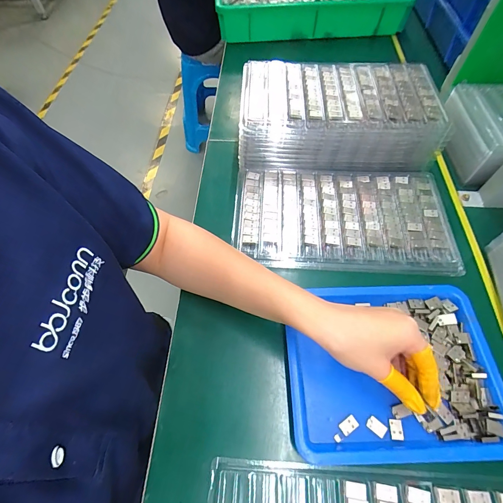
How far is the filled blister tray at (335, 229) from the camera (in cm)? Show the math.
Opposite edges: (234, 216), (449, 224)
Actual size: about 30.3 cm
Size in pixels = sqrt((449 - 234)^2 + (224 - 216)^2) = 215 px
Focal length: about 300 px
Depth = focal length * actual size / size in pixels = 300 * 30.3 / 215 = 42.3 cm
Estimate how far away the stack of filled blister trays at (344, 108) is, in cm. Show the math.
Opposite edges: (239, 114), (447, 117)
Actual size: about 33.0 cm
Size in pixels = sqrt((447 - 239)^2 + (117 - 114)^2) = 208 px
Depth = focal length * actual size / size in pixels = 300 * 33.0 / 208 = 47.6 cm
